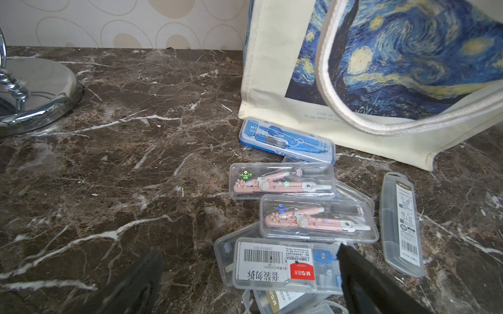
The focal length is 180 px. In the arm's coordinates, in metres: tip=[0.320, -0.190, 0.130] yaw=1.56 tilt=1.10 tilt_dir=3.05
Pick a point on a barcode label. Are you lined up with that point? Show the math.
Barcode label: at (252, 255)
Spot straight below the gripper: (235, 271)
Offset right in the image ~ 0.017 m
Offset up in the image ~ 0.012 m
Image right, in the arm's axes = (cos(yaw), sin(yaw)) = (cos(1.56), sin(1.56)) = (0.011, 1.000)
Image up, in the arm's axes = (-sin(yaw), cos(yaw)) = (-1.000, 0.011)
Move = offset right * image right + offset up * image up = 0.017 * (0.011, 1.000) + 0.012 * (-1.000, 0.011) = (-0.012, 0.017) m
Goal = tip + move = (0.320, -0.190) + (-0.012, 0.017) = (0.308, -0.173) m
Distance to move = sqrt((-0.012)**2 + 0.017**2) = 0.021 m
Lined up (within 0.02 m)? 0.021 >= 0.02, so no
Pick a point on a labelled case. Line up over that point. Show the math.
Labelled case: at (255, 179)
Spot straight below the gripper: (235, 271)
Offset right in the image ~ 0.024 m
Offset up in the image ~ 0.097 m
Image right, in the arm's axes = (cos(yaw), sin(yaw)) = (cos(1.56), sin(1.56)) = (0.011, 1.000)
Image up, in the arm's axes = (-sin(yaw), cos(yaw)) = (-1.000, 0.011)
Move = offset right * image right + offset up * image up = 0.024 * (0.011, 1.000) + 0.097 * (-1.000, 0.011) = (-0.097, 0.025) m
Goal = tip + move = (0.320, -0.190) + (-0.097, 0.025) = (0.223, -0.165) m
Distance to move = sqrt((-0.097)**2 + 0.025**2) = 0.100 m
Already lined up (within 0.02 m)? 0.100 >= 0.02, so no
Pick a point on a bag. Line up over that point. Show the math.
Bag: at (414, 57)
Spot straight below the gripper: (235, 271)
Offset right in the image ~ 0.194 m
Offset up in the image ~ 0.197 m
Image right, in the arm's axes = (cos(yaw), sin(yaw)) = (cos(1.56), sin(1.56)) = (0.011, 1.000)
Image up, in the arm's axes = (-sin(yaw), cos(yaw)) = (-1.000, 0.011)
Move = offset right * image right + offset up * image up = 0.194 * (0.011, 1.000) + 0.197 * (-1.000, 0.011) = (-0.195, 0.196) m
Goal = tip + move = (0.320, -0.190) + (-0.195, 0.196) = (0.125, 0.006) m
Distance to move = sqrt((-0.195)**2 + 0.196**2) = 0.276 m
Already lined up (within 0.02 m)? 0.276 >= 0.02, so no
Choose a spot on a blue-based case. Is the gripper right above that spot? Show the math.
Blue-based case: at (271, 138)
Spot straight below the gripper: (235, 271)
Offset right in the image ~ 0.052 m
Offset up in the image ~ 0.174 m
Image right, in the arm's axes = (cos(yaw), sin(yaw)) = (cos(1.56), sin(1.56)) = (0.011, 1.000)
Image up, in the arm's axes = (-sin(yaw), cos(yaw)) = (-1.000, 0.011)
Move = offset right * image right + offset up * image up = 0.052 * (0.011, 1.000) + 0.174 * (-1.000, 0.011) = (-0.173, 0.054) m
Goal = tip + move = (0.320, -0.190) + (-0.173, 0.054) = (0.147, -0.136) m
Distance to move = sqrt((-0.173)**2 + 0.054**2) = 0.181 m
Lined up (within 0.02 m)? 0.181 >= 0.02, so no
